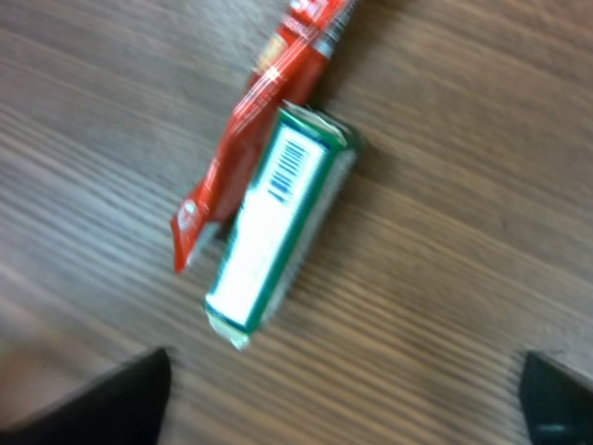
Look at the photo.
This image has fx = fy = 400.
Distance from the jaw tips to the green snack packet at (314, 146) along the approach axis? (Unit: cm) 6.6 centimeters
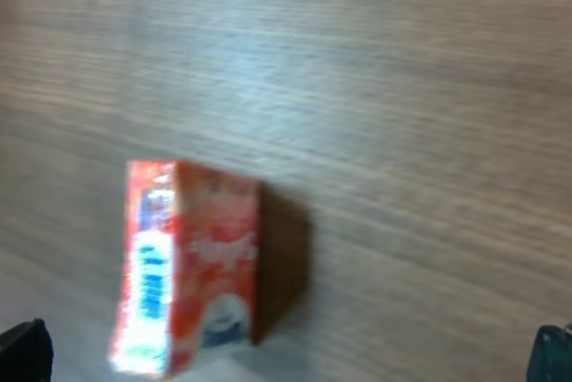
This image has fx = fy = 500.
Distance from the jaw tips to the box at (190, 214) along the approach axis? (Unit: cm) 7.6 centimeters
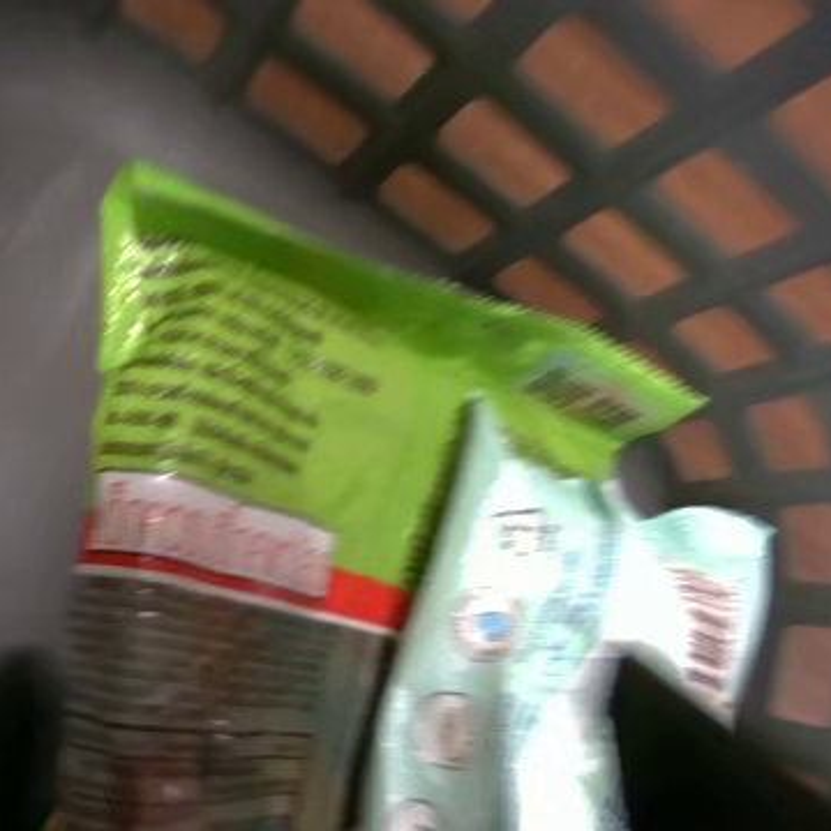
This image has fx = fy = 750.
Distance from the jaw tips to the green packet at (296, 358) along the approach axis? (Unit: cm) 4.9 centimeters
